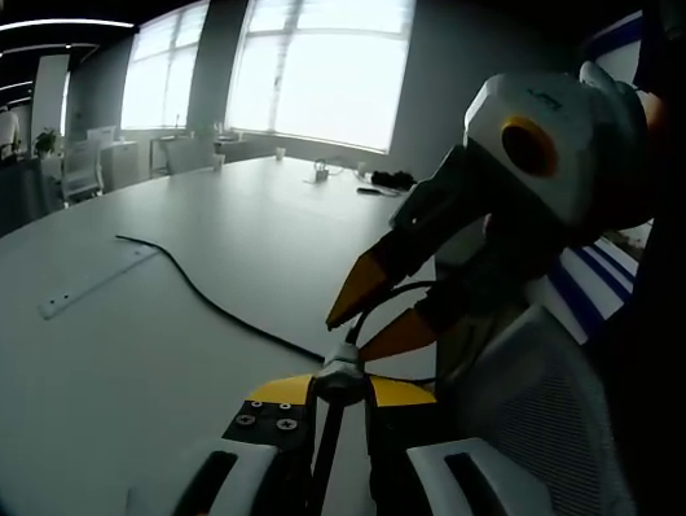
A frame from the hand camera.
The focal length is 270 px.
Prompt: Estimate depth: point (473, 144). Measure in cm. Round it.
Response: about 13 cm

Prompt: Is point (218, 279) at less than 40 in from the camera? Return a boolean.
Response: true

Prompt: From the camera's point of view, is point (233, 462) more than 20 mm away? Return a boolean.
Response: true

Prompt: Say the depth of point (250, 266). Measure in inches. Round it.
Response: about 21 in

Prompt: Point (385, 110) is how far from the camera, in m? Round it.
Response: about 2.13 m

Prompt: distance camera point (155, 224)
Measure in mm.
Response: about 607 mm

